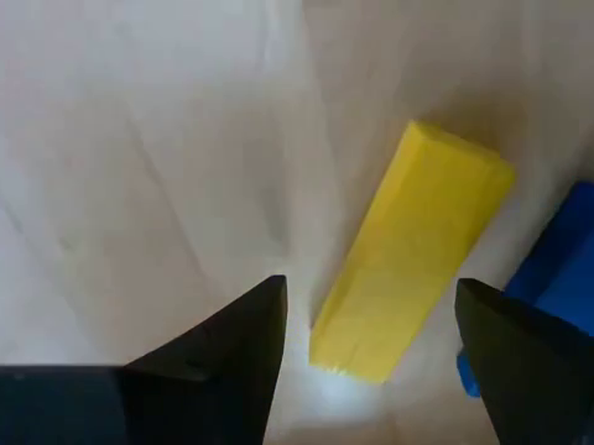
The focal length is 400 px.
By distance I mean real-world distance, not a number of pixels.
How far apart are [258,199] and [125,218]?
1.59 inches

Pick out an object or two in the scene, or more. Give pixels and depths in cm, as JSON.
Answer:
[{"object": "yellow bar", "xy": [411, 249], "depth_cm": 10.0}]

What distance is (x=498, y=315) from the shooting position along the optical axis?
0.261 feet

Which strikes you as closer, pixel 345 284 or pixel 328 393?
pixel 345 284

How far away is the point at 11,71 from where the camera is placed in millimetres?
104

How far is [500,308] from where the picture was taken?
0.081 metres

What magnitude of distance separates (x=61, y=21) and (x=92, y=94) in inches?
0.66

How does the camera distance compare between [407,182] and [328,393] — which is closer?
[407,182]

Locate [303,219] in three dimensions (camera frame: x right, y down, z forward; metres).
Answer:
(0.002, -0.001, 0.118)

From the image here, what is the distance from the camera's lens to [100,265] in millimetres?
132

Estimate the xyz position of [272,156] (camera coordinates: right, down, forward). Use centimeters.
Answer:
(-0.6, -1.8, 11.0)

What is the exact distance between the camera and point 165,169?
0.373 ft

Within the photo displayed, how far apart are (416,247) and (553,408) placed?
46mm

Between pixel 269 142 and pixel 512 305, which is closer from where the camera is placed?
pixel 512 305

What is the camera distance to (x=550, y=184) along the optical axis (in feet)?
0.350

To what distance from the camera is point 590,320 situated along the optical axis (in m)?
0.106

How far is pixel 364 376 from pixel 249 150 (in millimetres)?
77

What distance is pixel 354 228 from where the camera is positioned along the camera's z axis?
0.388 feet
